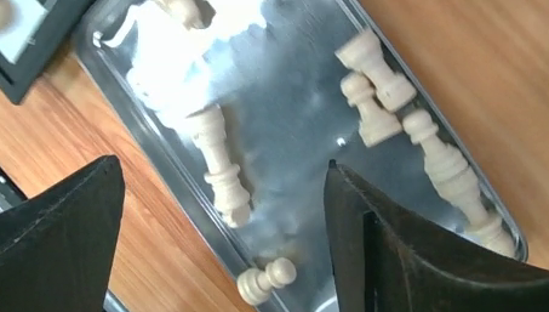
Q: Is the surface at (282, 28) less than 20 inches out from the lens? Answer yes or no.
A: Yes.
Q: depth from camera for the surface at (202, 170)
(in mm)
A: 252 millimetres.
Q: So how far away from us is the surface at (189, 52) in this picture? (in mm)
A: 234 millimetres.
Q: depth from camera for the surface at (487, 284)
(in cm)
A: 5.5 centimetres.
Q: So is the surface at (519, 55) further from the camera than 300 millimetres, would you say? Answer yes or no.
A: No.
